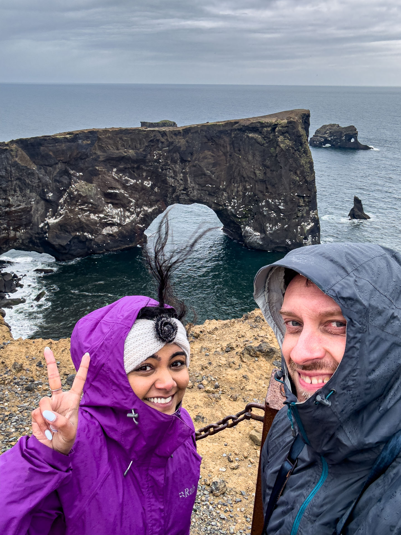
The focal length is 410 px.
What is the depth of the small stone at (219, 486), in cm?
726.2
